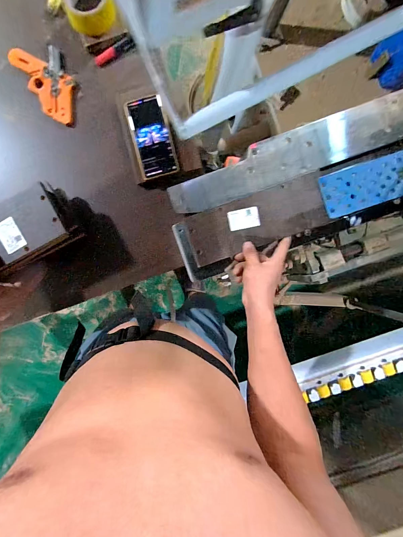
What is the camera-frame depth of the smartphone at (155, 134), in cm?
53.6
